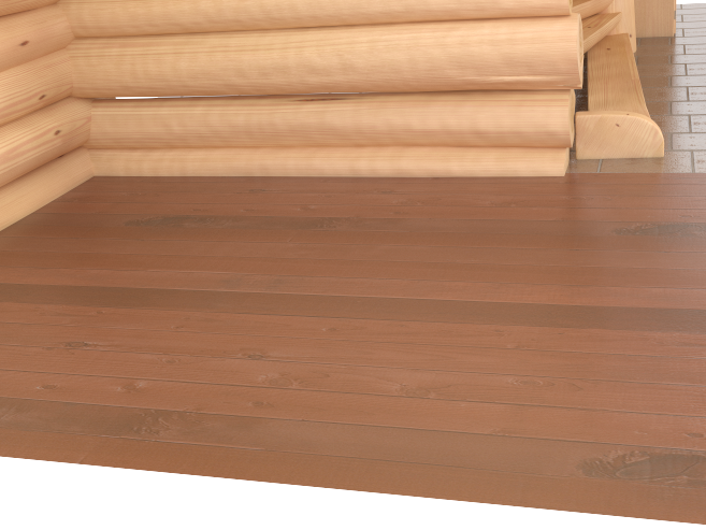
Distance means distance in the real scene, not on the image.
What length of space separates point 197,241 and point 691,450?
9.44ft

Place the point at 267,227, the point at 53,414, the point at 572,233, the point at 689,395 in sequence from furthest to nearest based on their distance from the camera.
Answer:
the point at 267,227 → the point at 572,233 → the point at 53,414 → the point at 689,395

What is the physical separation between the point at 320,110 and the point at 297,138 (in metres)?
0.24

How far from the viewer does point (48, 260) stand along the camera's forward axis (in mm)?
4934

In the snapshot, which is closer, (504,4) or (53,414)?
(53,414)

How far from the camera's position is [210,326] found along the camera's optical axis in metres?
4.03

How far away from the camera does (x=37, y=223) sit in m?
5.51

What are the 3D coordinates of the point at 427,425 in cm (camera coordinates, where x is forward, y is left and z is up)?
(316, -25, -53)

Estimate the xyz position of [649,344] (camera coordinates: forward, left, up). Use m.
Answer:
(3.50, -1.10, -0.29)

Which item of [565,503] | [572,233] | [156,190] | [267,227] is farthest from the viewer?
[156,190]

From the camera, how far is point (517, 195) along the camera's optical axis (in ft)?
16.9

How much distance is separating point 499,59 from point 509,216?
0.95 meters

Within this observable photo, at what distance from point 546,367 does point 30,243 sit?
3.05 metres

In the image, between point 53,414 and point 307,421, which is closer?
point 307,421

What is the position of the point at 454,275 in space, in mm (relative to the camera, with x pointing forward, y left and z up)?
(4253, -453, -48)

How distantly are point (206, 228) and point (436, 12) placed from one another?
175 cm

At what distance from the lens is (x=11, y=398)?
3.63 metres

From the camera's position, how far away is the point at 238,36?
5.74 meters

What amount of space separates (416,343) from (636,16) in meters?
6.30

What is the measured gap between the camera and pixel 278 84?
5.71 metres

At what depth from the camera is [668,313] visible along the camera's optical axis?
3.71m

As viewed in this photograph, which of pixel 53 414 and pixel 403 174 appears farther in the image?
pixel 403 174

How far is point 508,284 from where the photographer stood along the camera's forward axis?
13.5 ft
